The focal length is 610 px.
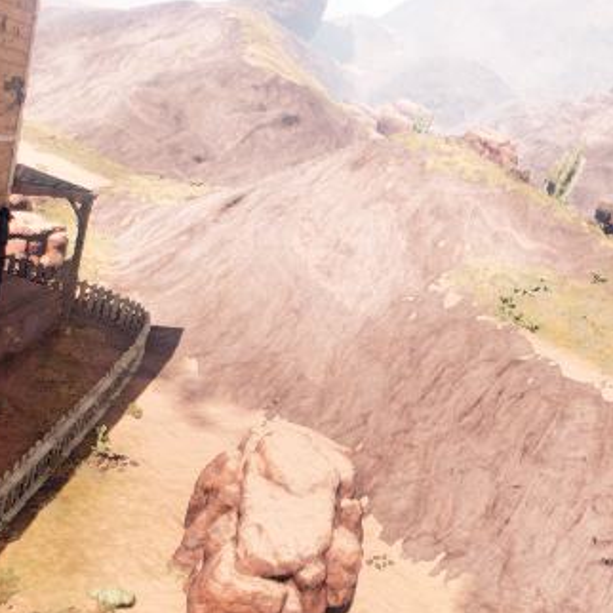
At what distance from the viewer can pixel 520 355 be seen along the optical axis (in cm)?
1401

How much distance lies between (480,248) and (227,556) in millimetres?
13939

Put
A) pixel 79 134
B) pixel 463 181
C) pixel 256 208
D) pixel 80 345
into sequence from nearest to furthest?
1. pixel 80 345
2. pixel 463 181
3. pixel 256 208
4. pixel 79 134

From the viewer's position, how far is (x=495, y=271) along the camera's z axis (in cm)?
1896

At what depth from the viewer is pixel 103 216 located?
94.7 ft

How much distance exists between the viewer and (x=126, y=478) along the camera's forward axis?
1206 cm

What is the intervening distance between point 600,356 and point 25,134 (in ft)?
133

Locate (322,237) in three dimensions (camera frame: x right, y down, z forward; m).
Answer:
(0.62, -2.00, 19.37)

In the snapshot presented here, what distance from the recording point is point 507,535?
38.6 ft

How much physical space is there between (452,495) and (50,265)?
1463 cm

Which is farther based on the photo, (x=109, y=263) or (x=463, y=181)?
(x=109, y=263)

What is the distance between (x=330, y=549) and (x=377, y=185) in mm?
13011

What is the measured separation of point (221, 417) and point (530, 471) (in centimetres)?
771

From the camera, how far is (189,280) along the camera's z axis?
21461 millimetres

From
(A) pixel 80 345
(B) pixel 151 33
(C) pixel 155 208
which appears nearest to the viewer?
(A) pixel 80 345

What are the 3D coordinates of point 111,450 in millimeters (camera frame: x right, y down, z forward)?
(-3882, 2999, 12839)

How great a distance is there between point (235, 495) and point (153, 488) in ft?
8.86

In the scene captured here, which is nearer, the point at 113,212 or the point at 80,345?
the point at 80,345

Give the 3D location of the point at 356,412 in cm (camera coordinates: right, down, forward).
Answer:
(132, 273, 1530)

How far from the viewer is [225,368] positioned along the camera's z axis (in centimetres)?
1758

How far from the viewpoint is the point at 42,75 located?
208 ft

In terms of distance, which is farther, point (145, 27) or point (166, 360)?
point (145, 27)

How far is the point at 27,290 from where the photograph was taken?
1700 centimetres
